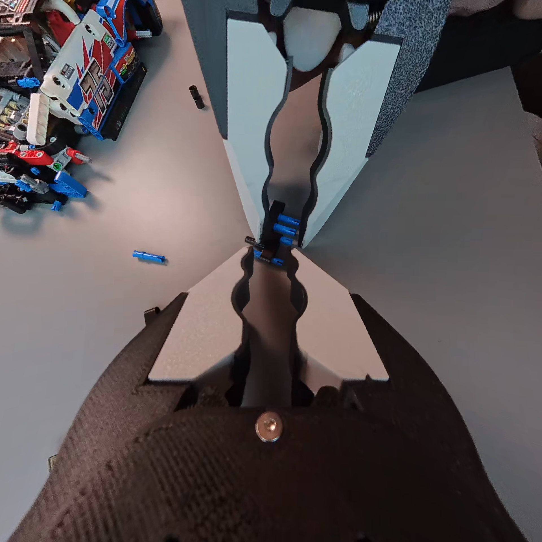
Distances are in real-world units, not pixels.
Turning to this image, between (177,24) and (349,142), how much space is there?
1.004ft

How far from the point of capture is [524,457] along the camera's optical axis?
11.2cm

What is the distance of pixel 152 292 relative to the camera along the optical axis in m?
0.163

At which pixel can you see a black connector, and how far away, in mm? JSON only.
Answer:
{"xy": [196, 96], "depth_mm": 210}

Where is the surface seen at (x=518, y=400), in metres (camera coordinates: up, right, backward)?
(-0.068, 0.129, -0.119)

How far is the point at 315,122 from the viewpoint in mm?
194

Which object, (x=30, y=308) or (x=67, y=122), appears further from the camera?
(x=67, y=122)

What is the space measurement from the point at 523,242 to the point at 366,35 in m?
0.152

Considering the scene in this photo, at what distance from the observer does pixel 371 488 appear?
42 mm

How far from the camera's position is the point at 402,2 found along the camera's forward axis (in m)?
0.083

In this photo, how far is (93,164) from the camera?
20.9 centimetres

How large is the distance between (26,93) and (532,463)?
0.432 metres

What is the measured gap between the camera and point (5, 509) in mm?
131

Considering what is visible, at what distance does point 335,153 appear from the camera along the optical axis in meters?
0.112

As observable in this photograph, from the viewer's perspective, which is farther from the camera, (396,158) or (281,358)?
(396,158)

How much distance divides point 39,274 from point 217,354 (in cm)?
19.9

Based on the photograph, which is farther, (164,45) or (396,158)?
(164,45)

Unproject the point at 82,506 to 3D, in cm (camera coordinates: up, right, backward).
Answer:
(-4.1, -3.3, -4.0)

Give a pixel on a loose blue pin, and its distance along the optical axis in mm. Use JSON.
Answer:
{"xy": [149, 257], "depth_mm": 167}
